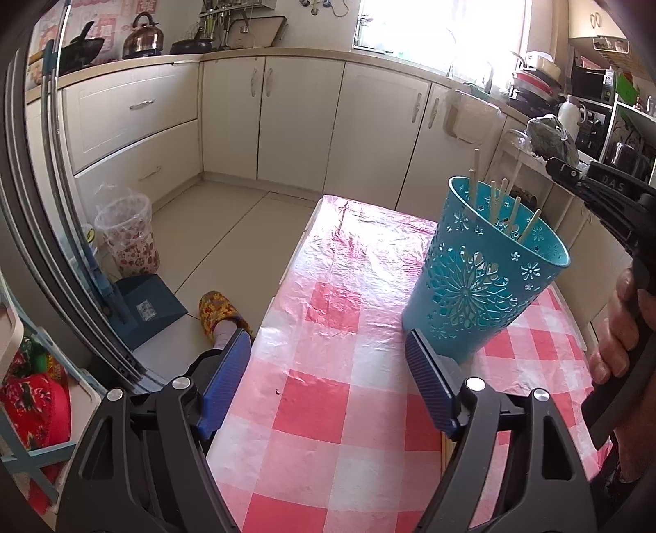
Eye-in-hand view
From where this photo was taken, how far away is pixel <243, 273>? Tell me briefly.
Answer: It's about 35.1 inches away.
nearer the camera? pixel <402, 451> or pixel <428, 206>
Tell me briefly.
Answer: Pixel <402, 451> is nearer the lens.
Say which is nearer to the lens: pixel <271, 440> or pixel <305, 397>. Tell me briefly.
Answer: It's pixel <271, 440>.
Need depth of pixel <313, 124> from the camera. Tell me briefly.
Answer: Roughly 40.4 inches from the viewpoint.
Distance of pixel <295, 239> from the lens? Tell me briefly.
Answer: I'd estimate 42.5 inches.
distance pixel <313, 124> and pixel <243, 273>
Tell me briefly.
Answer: Around 28.9 inches, point to point.
